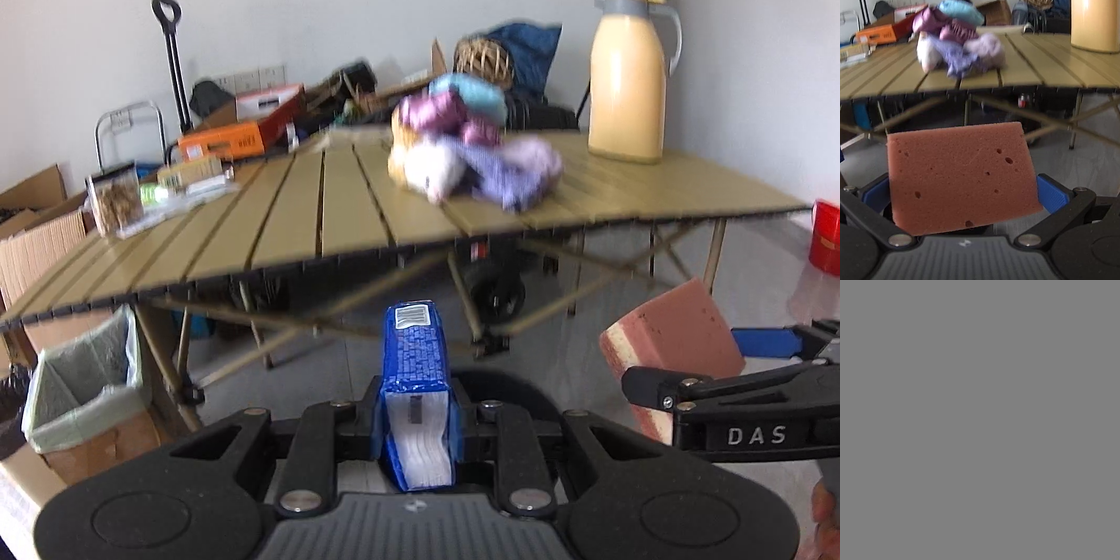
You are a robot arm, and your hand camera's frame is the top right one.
- To grasp the pink sponge located at (962,176), what opening width is needed? Report lengths in metres. Round it.
- 0.06 m.
